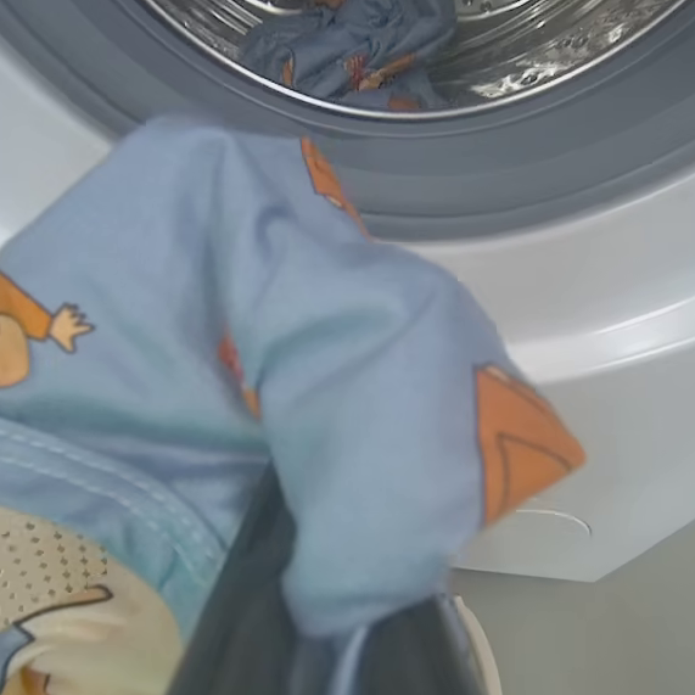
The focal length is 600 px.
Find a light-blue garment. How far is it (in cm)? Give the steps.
Pixel: (375, 20)
Opposite edges: (267, 20), (455, 20)
Size in pixels = 455 - 267 = 188 px
True size ≈ 13.3 cm
Depth = focal length * true size / size in pixels = 600 * 13.3 / 188 = 42.4 cm
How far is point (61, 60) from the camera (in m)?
0.19
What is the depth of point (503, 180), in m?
0.22
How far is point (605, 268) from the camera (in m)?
0.25
